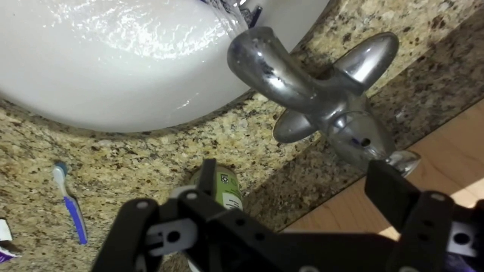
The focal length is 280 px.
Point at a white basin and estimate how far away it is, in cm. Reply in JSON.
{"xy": [113, 63], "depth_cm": 35.9}
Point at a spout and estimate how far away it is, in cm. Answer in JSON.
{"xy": [262, 65], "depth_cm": 19.1}
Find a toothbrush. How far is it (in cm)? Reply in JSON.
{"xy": [59, 171], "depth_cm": 31.4}
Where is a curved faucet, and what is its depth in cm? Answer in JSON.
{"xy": [326, 104], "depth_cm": 23.0}
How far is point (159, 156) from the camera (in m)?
0.338
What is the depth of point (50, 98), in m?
0.308
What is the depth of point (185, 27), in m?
0.370
